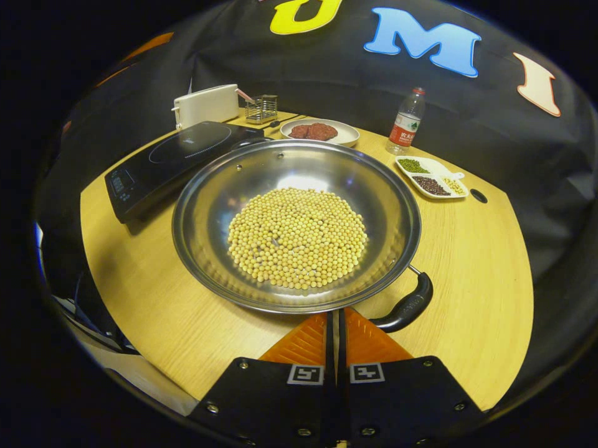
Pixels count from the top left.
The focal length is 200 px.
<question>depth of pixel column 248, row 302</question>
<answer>123 mm</answer>
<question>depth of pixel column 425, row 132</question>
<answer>455 mm</answer>
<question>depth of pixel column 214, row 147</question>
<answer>332 mm</answer>
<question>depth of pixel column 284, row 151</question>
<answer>269 mm</answer>
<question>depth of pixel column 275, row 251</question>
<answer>218 mm</answer>
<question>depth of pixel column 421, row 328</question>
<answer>160 mm</answer>
